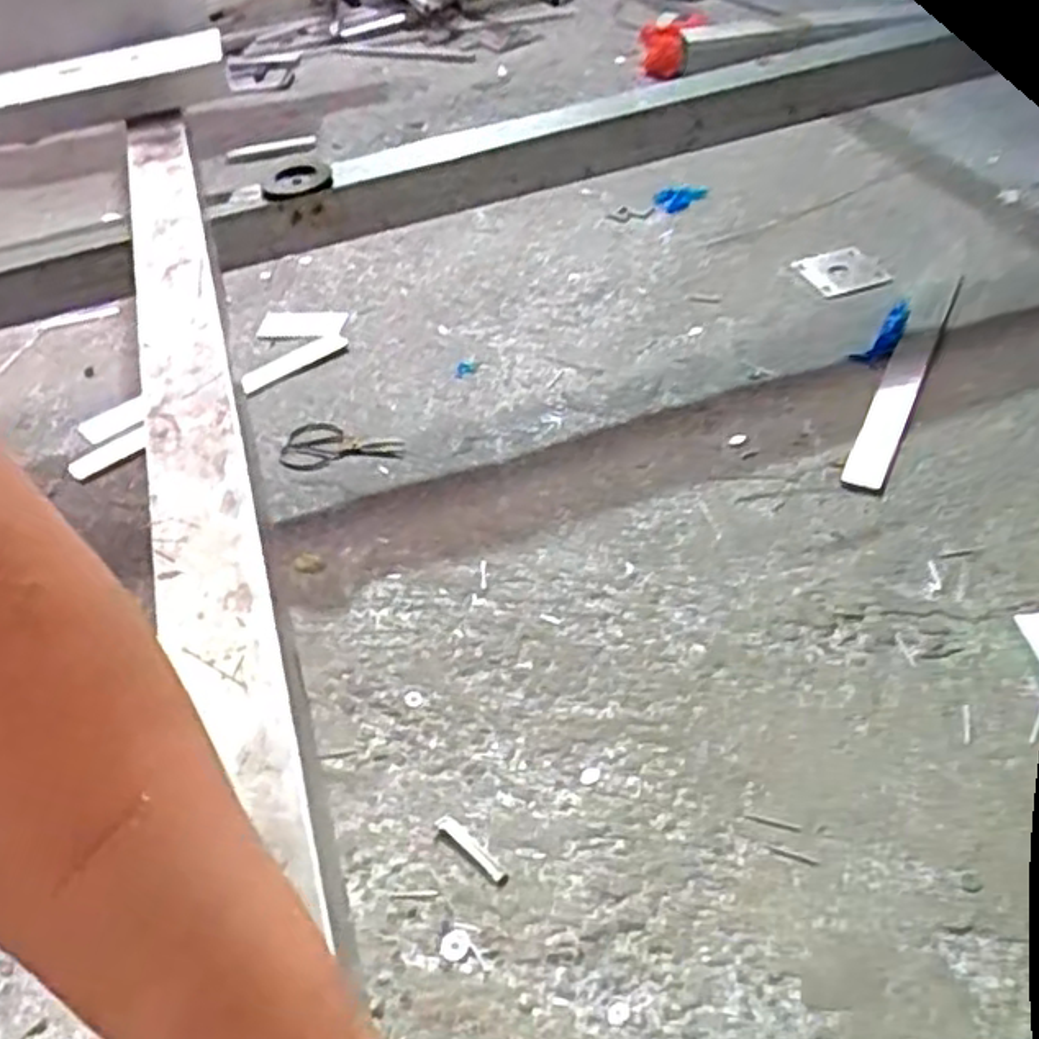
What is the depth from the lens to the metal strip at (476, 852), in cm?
98.2
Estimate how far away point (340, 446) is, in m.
1.447
